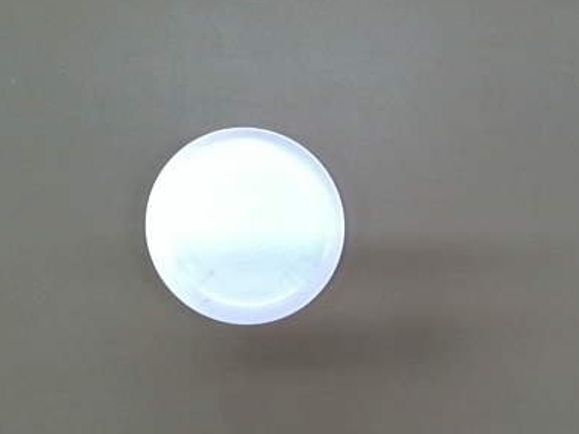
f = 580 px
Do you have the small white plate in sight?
yes

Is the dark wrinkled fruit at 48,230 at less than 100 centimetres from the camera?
not found

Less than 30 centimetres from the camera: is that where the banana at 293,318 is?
not visible

